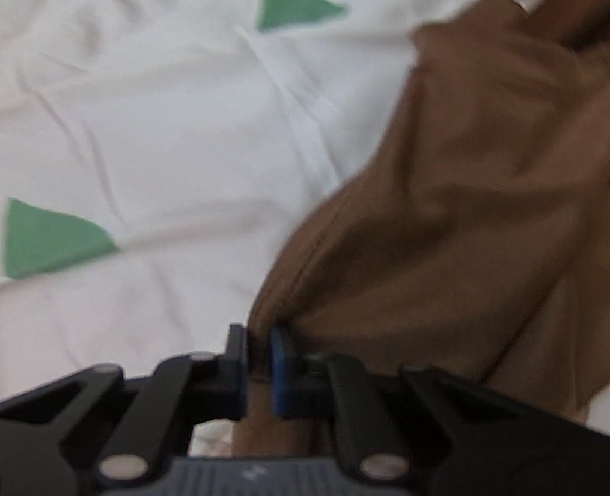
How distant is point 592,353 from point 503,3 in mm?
182

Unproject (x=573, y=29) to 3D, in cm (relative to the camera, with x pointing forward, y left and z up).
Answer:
(19.6, -15.5, 11.9)

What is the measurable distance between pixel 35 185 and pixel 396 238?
0.595ft

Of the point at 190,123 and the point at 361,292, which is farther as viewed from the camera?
the point at 190,123

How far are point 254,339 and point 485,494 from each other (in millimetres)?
98

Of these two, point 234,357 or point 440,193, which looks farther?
point 440,193

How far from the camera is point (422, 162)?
170 millimetres

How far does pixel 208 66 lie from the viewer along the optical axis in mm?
216

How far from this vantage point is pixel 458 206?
166 millimetres

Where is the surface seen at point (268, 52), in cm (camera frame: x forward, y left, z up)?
(21.6, 1.7, 10.1)

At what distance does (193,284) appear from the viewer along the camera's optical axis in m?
0.193

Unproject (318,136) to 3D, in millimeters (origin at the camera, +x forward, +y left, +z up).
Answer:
(206, -7, 52)

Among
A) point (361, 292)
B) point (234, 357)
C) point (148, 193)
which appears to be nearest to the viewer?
point (234, 357)

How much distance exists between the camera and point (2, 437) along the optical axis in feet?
0.186

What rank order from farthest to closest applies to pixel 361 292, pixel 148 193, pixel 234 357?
1. pixel 148 193
2. pixel 361 292
3. pixel 234 357

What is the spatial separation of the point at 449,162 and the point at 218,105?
0.114 metres

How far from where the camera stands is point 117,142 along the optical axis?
0.683 feet

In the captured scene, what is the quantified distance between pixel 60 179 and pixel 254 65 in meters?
0.117

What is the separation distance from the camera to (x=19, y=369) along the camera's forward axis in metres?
0.184

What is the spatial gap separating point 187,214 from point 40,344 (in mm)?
97

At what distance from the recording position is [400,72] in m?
0.213

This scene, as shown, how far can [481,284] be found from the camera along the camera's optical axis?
0.536ft

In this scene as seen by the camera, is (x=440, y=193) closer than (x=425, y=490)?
No
